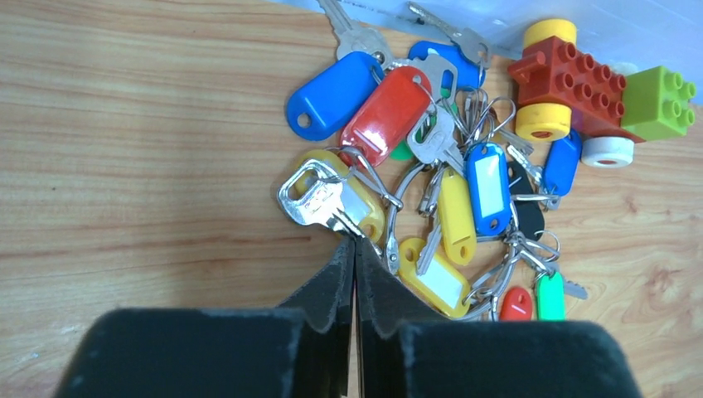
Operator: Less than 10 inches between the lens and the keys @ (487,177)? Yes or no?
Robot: Yes
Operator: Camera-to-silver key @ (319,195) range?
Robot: ~5.4 inches
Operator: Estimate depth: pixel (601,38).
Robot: ~8.2 inches
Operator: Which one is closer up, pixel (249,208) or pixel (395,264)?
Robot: Pixel (249,208)
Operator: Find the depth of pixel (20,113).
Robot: ~4.0 inches
